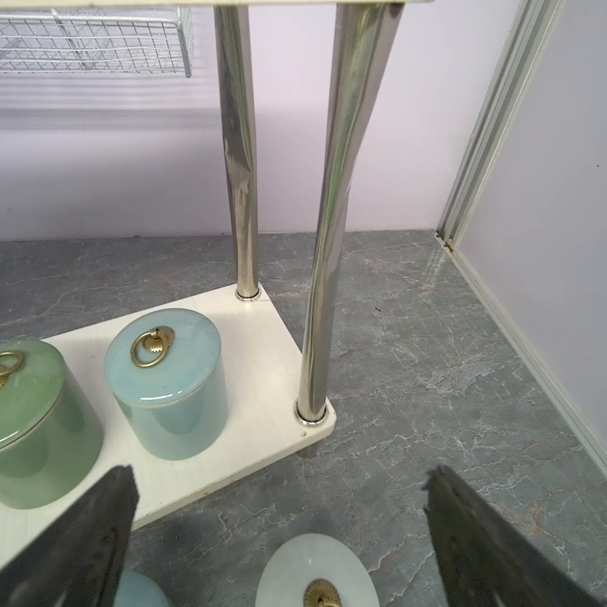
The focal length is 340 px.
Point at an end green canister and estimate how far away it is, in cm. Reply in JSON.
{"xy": [8, 424], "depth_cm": 20.0}
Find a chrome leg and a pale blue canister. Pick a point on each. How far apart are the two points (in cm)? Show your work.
Chrome leg: at (366, 24), depth ≈ 11.7 cm
Pale blue canister: at (164, 363), depth ≈ 22.7 cm
Gap across the image ≈ 16.7 cm
Depth gap = 22.7 − 11.7 = 11.0 cm
Total distance = √(gap across the image² + depth gap²) = √(16.7² + 11.0²) = 20.0 cm
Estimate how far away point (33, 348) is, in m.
0.238
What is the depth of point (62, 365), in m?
0.236
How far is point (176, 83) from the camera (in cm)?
47.4
